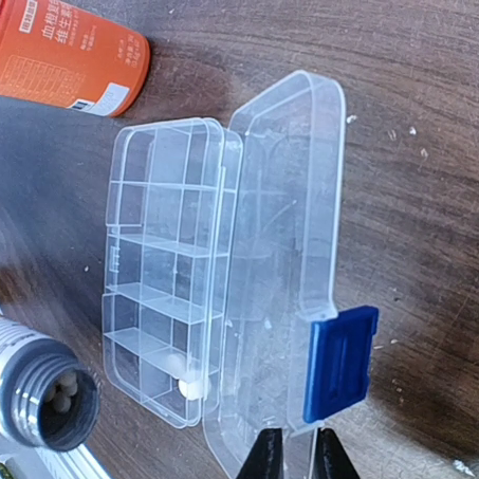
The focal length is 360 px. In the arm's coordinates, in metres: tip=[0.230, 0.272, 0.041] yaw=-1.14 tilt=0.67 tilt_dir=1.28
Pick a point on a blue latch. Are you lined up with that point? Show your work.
Blue latch: at (342, 341)
Spot straight below the gripper: (297, 443)
Offset right in the image ≈ 0.017 m
Offset up in the image ≈ 0.035 m
Image right, in the arm's axes = (cos(yaw), sin(yaw)) = (cos(-1.14), sin(-1.14)) = (0.418, -0.909)
Image up, in the arm's axes = (-sin(yaw), cos(yaw)) = (0.909, 0.418)
Move = offset right × image right + offset up × image up = 0.017 × (0.418, -0.909) + 0.035 × (0.909, 0.418) = (0.039, -0.001) m
New position = tip + move = (0.230, 0.272) + (0.039, -0.001) = (0.269, 0.271) m
Distance to move = √(0.039² + (-0.001)²) = 0.039 m
Lined up (within 0.02 m)? 0.039 ≥ 0.02, so no
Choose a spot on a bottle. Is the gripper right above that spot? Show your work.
Bottle: at (45, 52)
Spot straight below the gripper: (297, 443)
Offset right in the image ≈ -0.104 m
Offset up in the image ≈ 0.145 m
Image right, in the arm's axes = (cos(yaw), sin(yaw)) = (cos(-1.14), sin(-1.14)) = (0.418, -0.909)
Image up, in the arm's axes = (-sin(yaw), cos(yaw)) = (0.909, 0.418)
Move = offset right × image right + offset up × image up = -0.104 × (0.418, -0.909) + 0.145 × (0.909, 0.418) = (0.088, 0.155) m
New position = tip + move = (0.230, 0.272) + (0.088, 0.155) = (0.318, 0.427) m
Distance to move = √(0.088² + 0.155²) = 0.178 m
Lined up (within 0.02 m)? 0.178 ≥ 0.02, so no
